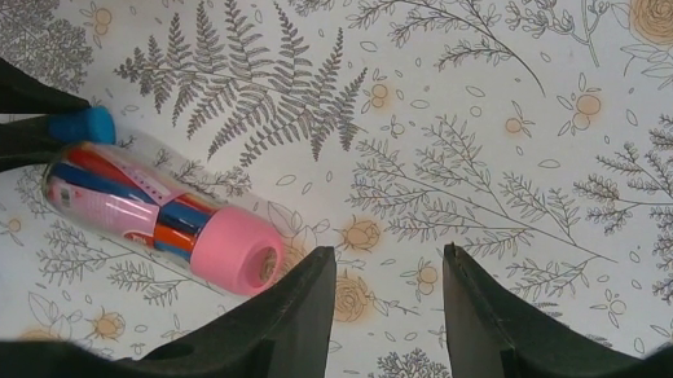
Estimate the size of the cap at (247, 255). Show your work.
Actual span ~ 5.0 cm
Opposite edges: (200, 233), (278, 269)
Span in the image = sqrt((278 - 200)**2 + (269 - 233)**2) = 86 px
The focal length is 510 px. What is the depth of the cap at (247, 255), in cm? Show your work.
Distance from the camera = focal length * actual span / span in the image = 510 * 5.0 / 86 = 29.7 cm
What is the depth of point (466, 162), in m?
0.290
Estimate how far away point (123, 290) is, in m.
0.318
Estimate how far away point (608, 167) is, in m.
0.281
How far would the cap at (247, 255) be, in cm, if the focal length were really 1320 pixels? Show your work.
Distance from the camera = focal length * actual span / span in the image = 1320 * 5.0 / 86 = 76.7 cm
